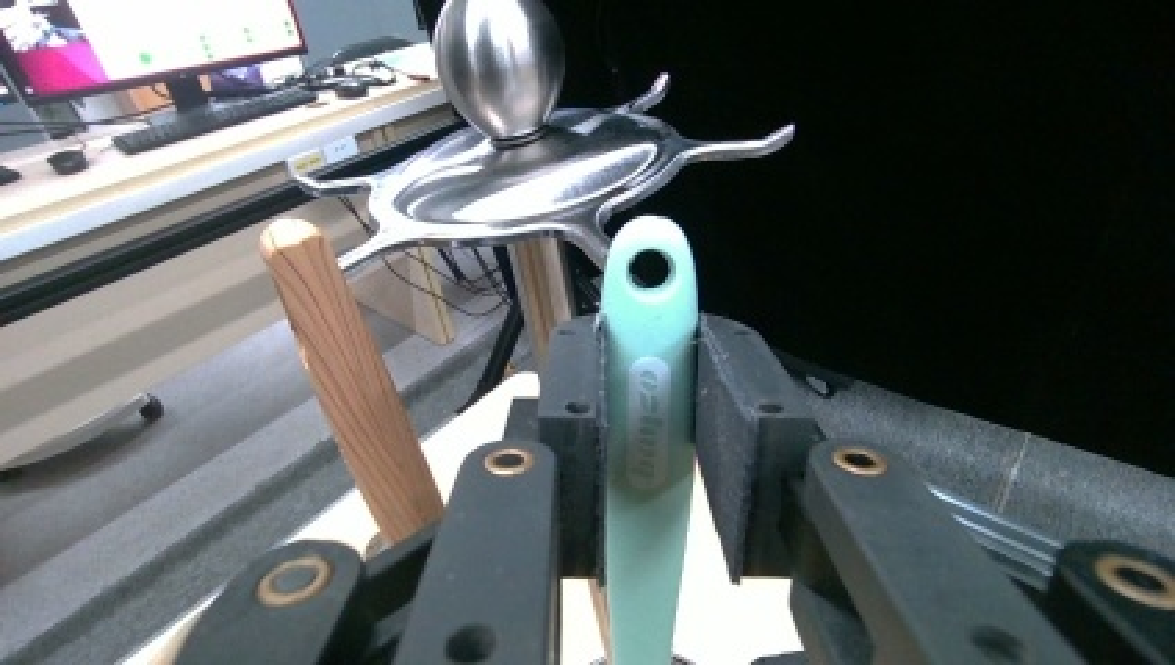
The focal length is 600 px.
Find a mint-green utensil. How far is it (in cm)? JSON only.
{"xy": [647, 320], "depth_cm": 10.1}
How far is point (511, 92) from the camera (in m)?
0.142
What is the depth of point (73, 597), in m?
1.226
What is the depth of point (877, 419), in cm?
133.0
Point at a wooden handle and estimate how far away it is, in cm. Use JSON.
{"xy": [347, 386], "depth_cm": 13.8}
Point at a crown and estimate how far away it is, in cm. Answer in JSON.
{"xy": [527, 167], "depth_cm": 14.5}
